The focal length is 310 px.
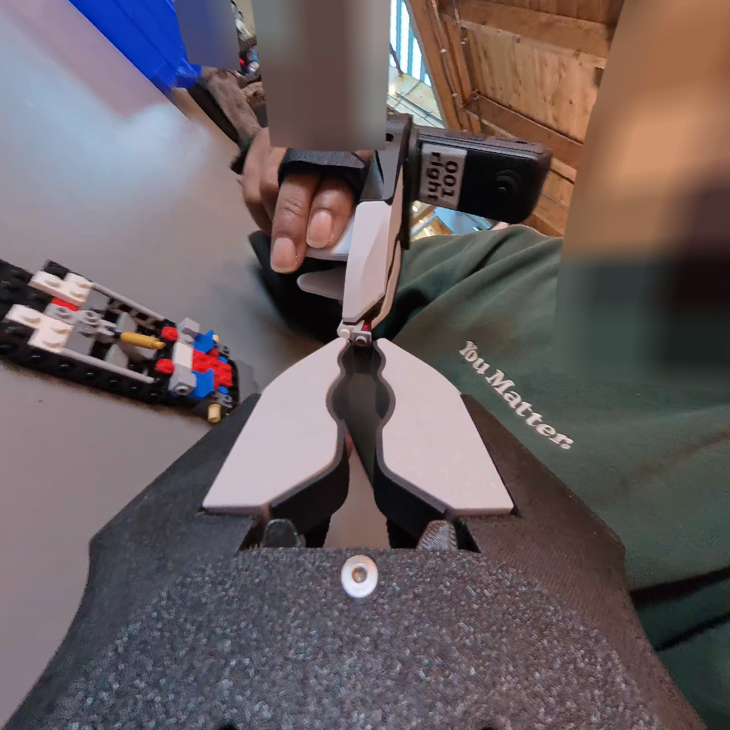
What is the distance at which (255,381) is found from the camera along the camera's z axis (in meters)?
0.22

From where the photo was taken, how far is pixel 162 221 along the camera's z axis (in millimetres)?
248

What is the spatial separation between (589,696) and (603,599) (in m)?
0.02

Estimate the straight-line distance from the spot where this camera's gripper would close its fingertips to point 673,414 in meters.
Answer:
0.25

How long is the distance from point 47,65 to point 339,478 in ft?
1.33

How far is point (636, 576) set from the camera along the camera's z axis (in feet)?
0.65

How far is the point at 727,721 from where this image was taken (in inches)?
6.38

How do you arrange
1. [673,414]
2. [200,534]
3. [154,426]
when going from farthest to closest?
1. [673,414]
2. [154,426]
3. [200,534]

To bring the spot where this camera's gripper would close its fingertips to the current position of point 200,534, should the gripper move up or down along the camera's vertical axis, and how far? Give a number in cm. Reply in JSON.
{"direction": "down", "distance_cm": 4.1}

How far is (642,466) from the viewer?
0.21m

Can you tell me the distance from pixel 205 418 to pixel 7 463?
0.246ft

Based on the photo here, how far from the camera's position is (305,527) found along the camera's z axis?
2.83 inches

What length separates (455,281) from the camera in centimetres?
36.3

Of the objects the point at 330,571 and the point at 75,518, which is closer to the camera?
the point at 330,571

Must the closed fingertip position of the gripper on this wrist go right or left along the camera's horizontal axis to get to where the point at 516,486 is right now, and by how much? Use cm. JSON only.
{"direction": "right", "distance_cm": 3.5}

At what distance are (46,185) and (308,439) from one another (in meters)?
0.23

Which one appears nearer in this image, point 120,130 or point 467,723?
point 467,723

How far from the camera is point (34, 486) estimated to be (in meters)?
0.10

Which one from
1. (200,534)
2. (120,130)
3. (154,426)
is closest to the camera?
(200,534)

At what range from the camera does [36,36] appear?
0.858 feet

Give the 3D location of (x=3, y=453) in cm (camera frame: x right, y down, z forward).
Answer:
(-11.2, 2.7, 9.5)

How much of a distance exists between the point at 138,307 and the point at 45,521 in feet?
0.34

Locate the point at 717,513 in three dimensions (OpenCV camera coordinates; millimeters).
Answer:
(223, 94, 193)

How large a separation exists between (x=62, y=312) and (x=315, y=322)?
240 millimetres

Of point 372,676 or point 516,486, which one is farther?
point 516,486

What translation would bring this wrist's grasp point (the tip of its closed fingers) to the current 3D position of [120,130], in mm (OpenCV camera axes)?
(-225, -207, 140)

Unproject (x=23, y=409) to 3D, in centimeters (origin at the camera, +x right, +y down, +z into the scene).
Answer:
(-11.7, 1.5, 10.5)
